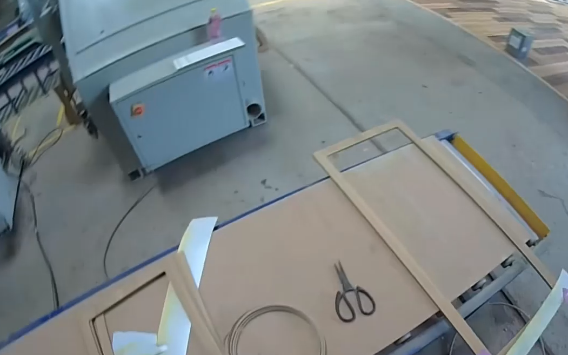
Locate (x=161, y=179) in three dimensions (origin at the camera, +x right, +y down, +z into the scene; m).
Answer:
(-0.830, -0.008, 2.154)

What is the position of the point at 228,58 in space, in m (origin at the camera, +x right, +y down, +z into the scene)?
(-0.315, -0.652, 1.720)

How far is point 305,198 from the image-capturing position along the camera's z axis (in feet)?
3.72

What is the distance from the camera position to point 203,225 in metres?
1.12

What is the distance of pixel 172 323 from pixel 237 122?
1365 mm

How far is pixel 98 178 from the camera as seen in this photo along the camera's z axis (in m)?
2.21

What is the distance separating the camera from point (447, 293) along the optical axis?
0.87 m

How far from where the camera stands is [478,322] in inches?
55.34

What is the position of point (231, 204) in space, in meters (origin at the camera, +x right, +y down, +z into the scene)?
(-0.306, 0.152, 1.920)

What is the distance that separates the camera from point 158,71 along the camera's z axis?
159.1cm

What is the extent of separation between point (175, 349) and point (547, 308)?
1185 mm

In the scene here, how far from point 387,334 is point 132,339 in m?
0.78

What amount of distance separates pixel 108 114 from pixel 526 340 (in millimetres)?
2249

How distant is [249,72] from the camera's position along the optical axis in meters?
1.90

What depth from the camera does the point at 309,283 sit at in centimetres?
93.7

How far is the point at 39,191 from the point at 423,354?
9.757 ft

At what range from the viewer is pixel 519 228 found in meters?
1.00

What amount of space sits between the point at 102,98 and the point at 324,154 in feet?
4.34
